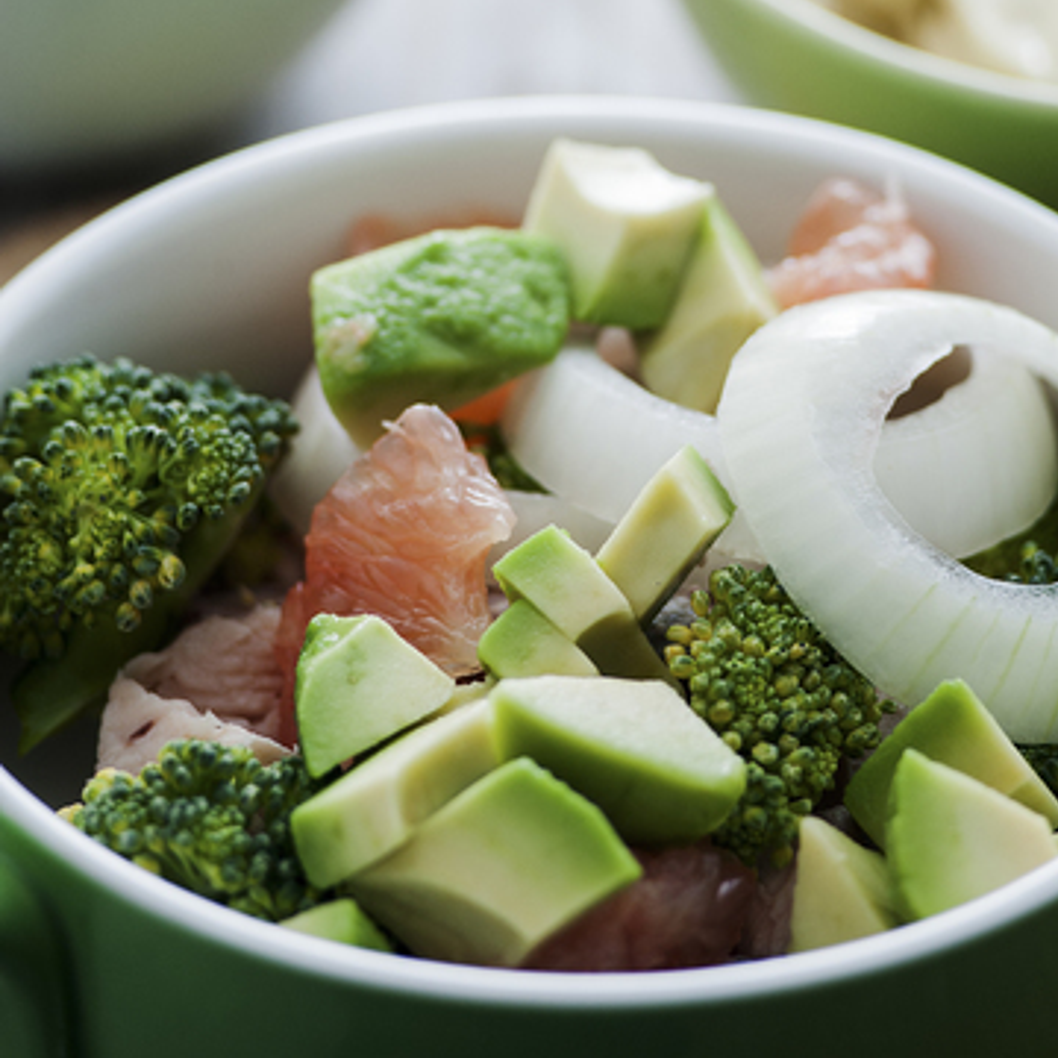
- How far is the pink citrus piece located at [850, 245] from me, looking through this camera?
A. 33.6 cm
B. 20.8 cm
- A
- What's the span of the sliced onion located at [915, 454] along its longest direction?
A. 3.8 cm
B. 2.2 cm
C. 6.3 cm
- C
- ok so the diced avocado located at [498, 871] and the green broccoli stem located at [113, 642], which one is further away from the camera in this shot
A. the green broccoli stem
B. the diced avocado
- A
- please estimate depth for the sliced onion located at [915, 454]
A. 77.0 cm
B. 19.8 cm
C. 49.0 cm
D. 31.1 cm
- D
